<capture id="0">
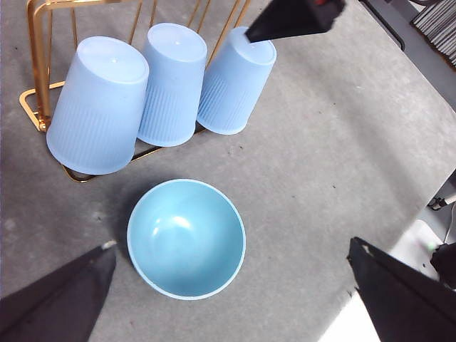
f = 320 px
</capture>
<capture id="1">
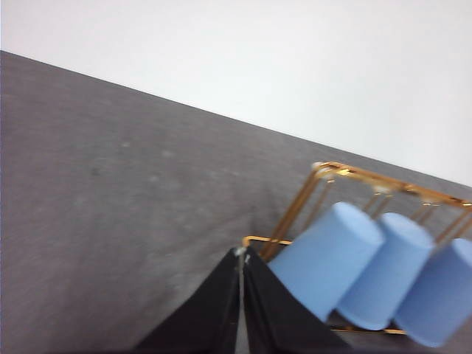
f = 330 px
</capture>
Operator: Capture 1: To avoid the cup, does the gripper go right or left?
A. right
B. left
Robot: B
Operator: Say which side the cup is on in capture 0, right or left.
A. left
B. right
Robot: A
